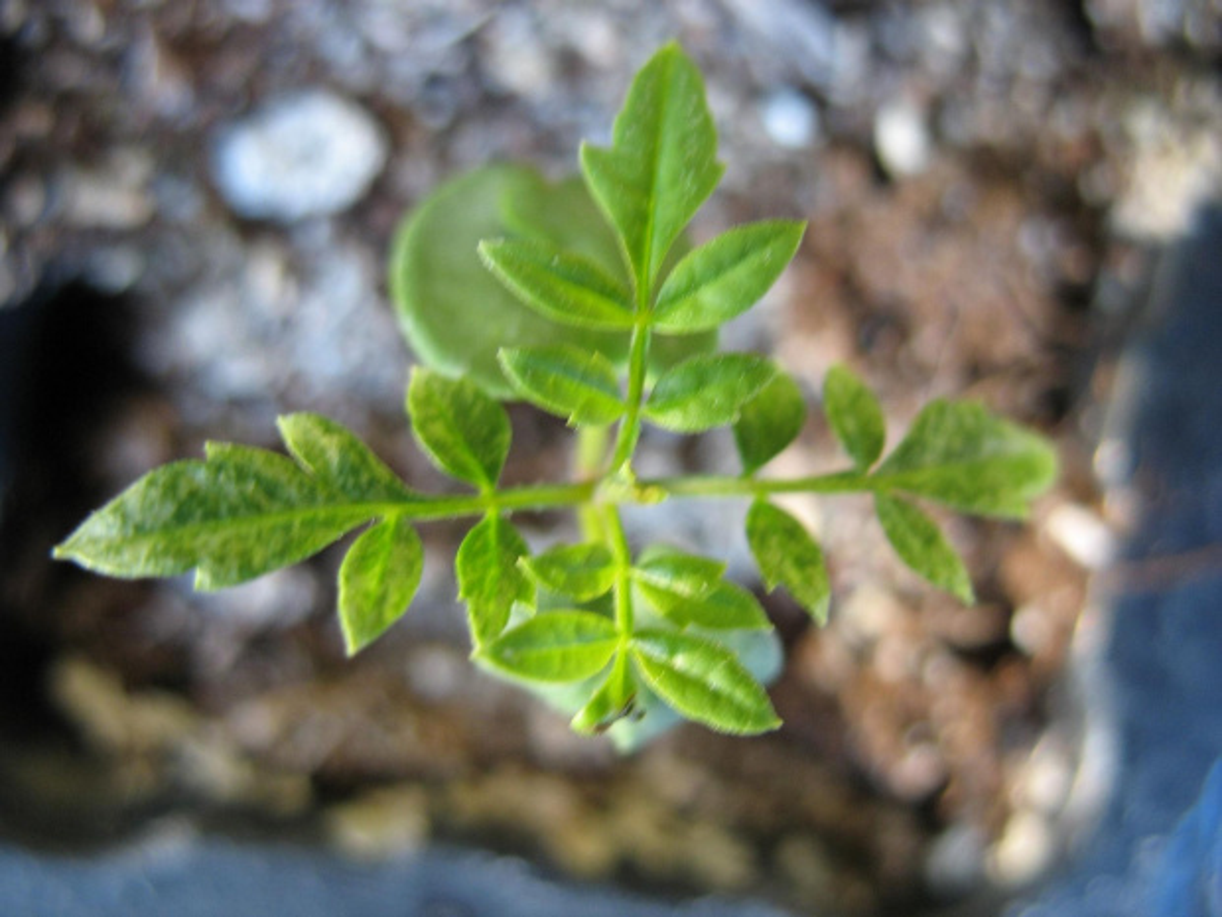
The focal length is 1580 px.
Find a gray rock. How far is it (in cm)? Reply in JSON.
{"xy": [298, 158], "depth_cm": 11.4}
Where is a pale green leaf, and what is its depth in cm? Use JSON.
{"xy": [475, 300], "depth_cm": 9.9}
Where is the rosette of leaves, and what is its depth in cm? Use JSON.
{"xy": [608, 377], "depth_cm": 8.1}
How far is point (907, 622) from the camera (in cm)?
12.1
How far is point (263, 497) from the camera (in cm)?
7.8
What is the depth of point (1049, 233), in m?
0.119
